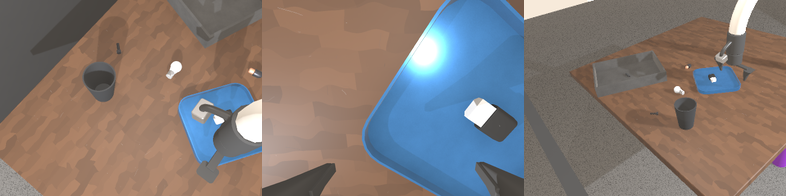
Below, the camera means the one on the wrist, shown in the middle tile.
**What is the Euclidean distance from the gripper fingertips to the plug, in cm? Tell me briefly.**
8.8 cm, roughly.

